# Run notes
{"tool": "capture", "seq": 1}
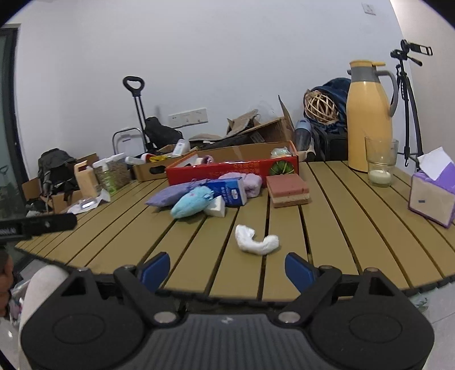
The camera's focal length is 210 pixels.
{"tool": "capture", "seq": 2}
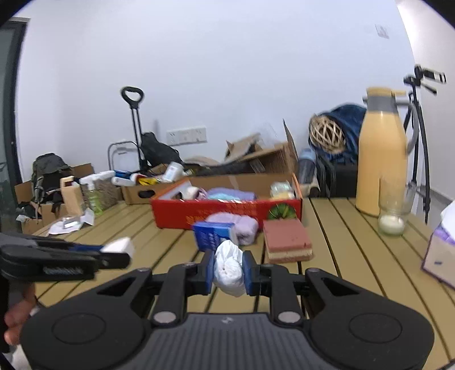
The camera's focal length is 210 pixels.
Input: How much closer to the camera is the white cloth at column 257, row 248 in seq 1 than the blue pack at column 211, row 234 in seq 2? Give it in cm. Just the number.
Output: 8.0
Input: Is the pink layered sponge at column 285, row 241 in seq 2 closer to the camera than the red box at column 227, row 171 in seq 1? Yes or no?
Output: Yes
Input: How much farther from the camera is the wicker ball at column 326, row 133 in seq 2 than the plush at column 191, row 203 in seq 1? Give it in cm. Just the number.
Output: 49.7
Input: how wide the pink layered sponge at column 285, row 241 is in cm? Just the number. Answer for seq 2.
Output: 7.3
